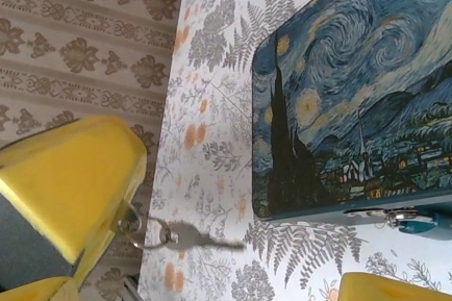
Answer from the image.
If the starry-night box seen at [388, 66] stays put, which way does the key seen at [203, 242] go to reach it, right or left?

right

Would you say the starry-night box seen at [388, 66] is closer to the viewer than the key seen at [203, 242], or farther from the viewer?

closer

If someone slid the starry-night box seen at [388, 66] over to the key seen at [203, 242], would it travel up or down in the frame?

down

